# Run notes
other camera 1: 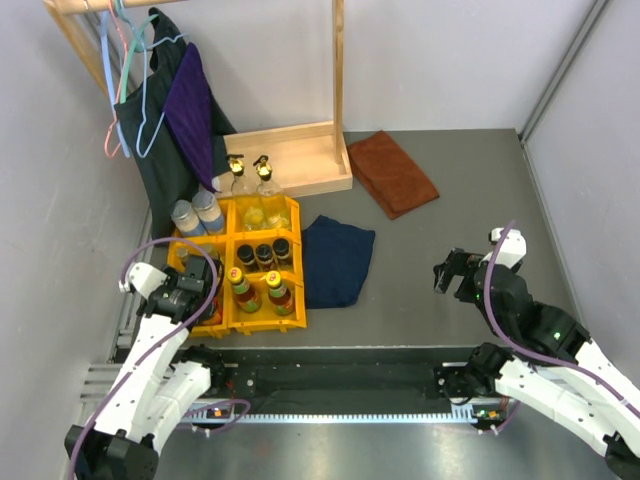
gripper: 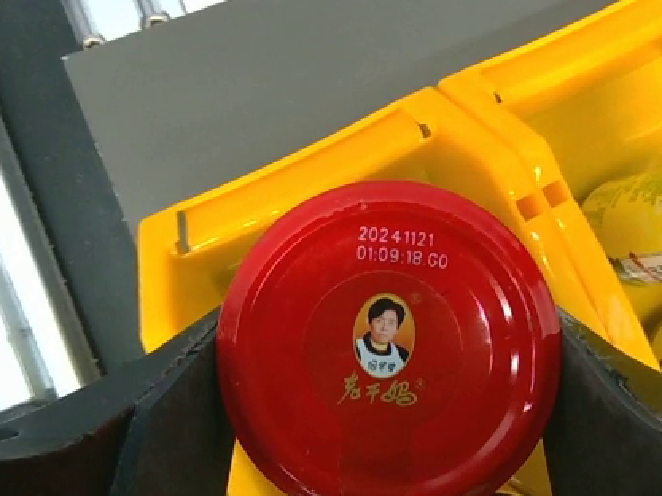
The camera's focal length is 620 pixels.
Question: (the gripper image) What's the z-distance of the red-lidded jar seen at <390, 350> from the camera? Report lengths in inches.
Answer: Roughly 4.5 in from the viewpoint.

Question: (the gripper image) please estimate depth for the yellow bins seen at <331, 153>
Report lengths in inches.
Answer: The camera is 8.7 in from the yellow bins seen at <331, 153>.

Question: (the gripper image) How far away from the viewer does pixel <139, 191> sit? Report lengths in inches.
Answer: Pixel <139, 191> sits about 10.2 in away.

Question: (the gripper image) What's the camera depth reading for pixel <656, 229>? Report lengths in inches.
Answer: 7.1 in from the camera.

